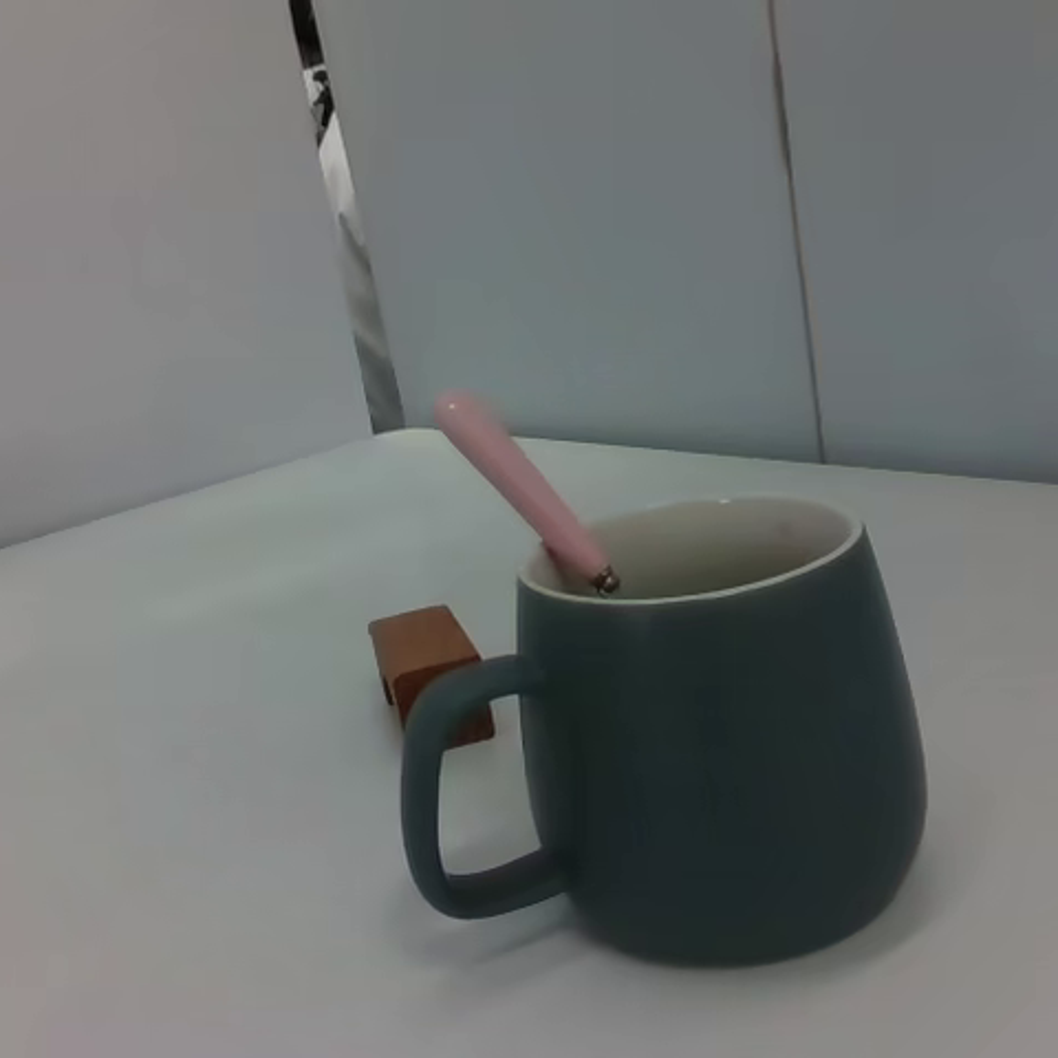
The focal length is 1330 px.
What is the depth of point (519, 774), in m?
0.407
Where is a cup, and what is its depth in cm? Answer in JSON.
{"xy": [724, 750], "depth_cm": 27.5}
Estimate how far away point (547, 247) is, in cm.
81.7
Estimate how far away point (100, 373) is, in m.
0.878
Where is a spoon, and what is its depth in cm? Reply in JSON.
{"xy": [521, 490], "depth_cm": 32.0}
